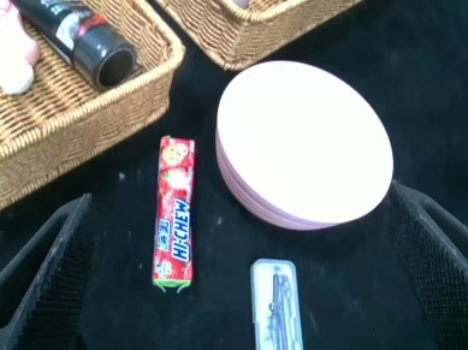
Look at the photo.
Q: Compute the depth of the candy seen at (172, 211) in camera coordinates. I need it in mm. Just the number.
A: 303
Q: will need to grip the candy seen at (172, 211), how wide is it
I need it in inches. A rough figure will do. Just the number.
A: 1
